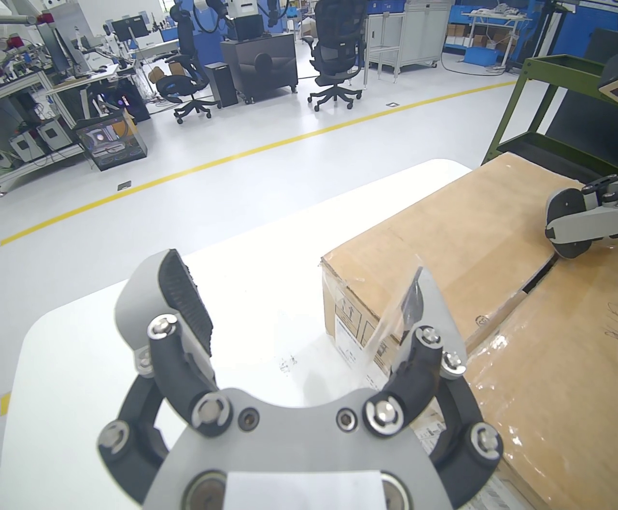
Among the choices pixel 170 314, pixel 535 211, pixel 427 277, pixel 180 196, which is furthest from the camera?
pixel 180 196

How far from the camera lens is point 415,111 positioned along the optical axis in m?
2.506

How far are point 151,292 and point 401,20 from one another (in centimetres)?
454.9

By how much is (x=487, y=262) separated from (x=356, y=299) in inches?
4.62

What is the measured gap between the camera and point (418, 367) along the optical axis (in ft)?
0.235

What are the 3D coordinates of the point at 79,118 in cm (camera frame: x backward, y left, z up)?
(-215.1, 225.4, 141.2)

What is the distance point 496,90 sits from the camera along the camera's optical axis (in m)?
2.877

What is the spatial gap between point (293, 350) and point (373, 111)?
119.64 inches

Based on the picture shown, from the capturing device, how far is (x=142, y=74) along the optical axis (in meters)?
3.754

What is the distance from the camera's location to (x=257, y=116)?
2.801 metres

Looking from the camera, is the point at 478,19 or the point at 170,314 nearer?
the point at 170,314

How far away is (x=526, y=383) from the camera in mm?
136

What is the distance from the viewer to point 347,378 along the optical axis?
0.288 m

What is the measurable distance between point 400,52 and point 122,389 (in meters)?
4.611

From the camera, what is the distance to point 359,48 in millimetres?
2458

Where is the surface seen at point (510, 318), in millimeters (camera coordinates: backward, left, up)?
(-162, -156, -46)

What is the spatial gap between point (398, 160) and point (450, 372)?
6.849 feet

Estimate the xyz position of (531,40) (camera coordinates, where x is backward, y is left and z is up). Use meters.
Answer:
(-3.144, -3.747, 3.516)

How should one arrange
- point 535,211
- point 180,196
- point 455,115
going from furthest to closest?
point 455,115
point 180,196
point 535,211

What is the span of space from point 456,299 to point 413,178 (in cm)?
46.8

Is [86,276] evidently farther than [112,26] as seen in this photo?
No

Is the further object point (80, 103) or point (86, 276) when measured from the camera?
point (80, 103)

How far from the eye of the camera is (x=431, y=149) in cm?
192.5
